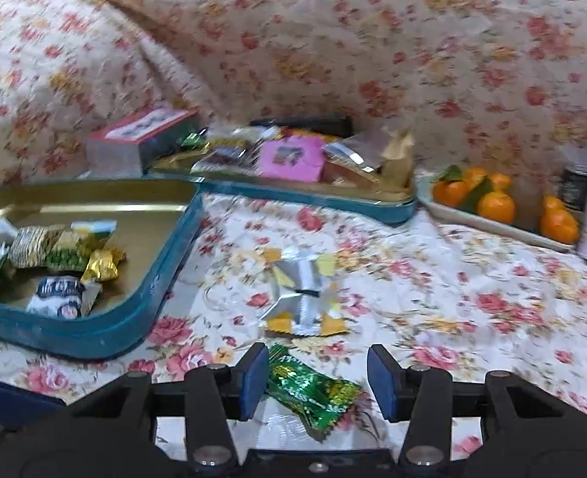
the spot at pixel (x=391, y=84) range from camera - 42.7cm
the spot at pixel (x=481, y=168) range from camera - 44.0cm
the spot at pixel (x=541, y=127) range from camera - 36.0cm
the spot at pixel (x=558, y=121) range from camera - 34.2cm
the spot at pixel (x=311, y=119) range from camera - 46.8cm
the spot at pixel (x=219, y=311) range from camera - 22.9cm
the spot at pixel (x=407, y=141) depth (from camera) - 38.9cm
